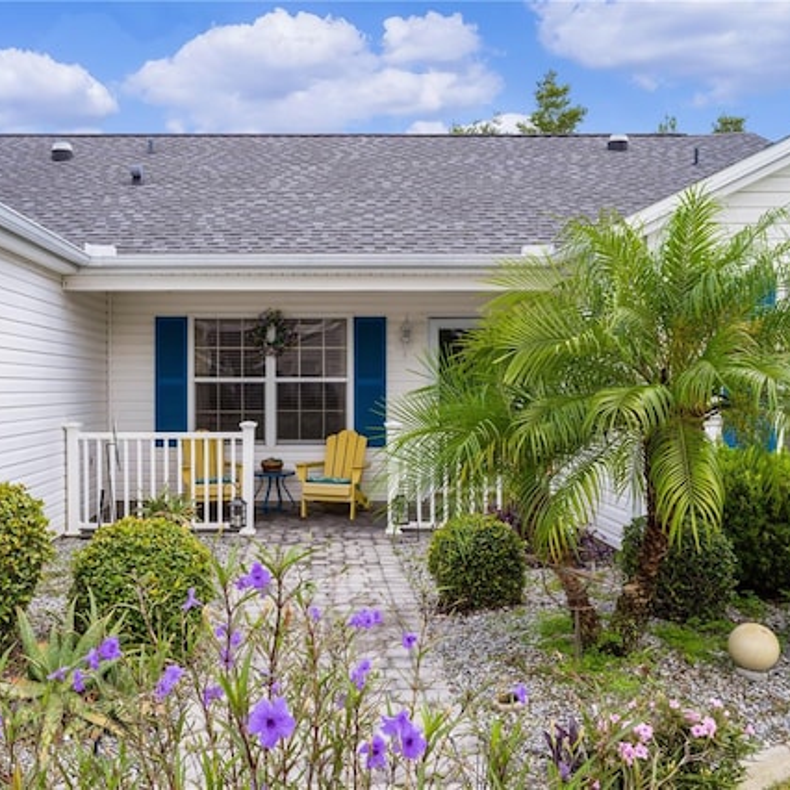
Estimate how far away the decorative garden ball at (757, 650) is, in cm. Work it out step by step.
Opposite edges: (727, 647), (780, 647)
True span ≈ 26.4 cm
Apparent span = 780 - 727 = 53 px
Focal length ≈ 780 px
Depth = focal length × true span / apparent span = 780 × 26.4 / 53 = 388.5 cm
